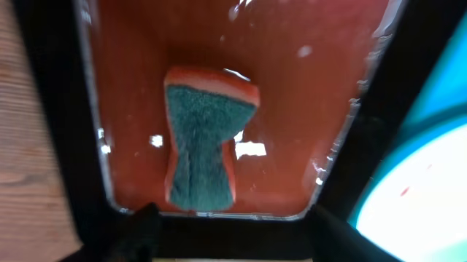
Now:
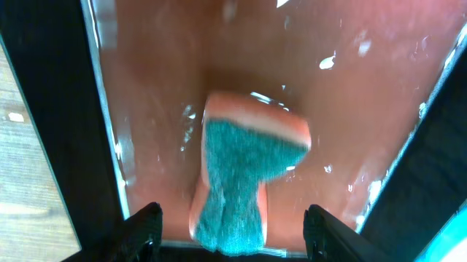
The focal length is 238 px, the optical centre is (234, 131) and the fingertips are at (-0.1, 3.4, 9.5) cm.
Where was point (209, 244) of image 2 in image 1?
[182, 206]
